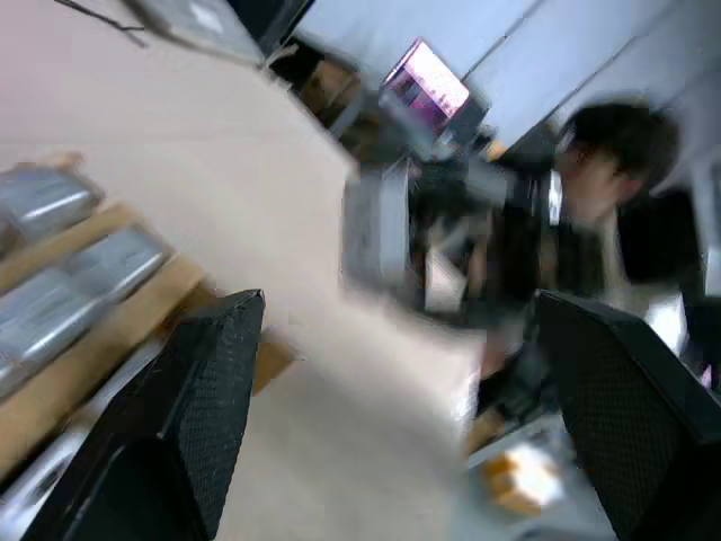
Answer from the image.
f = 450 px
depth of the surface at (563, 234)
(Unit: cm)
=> Depth: 18.9 cm.
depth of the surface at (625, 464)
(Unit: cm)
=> Depth: 6.8 cm.
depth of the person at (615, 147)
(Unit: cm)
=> Depth: 85.6 cm.
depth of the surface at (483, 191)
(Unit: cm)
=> Depth: 19.1 cm.
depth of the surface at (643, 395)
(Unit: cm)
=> Depth: 6.5 cm.
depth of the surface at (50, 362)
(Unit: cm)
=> Depth: 16.5 cm.
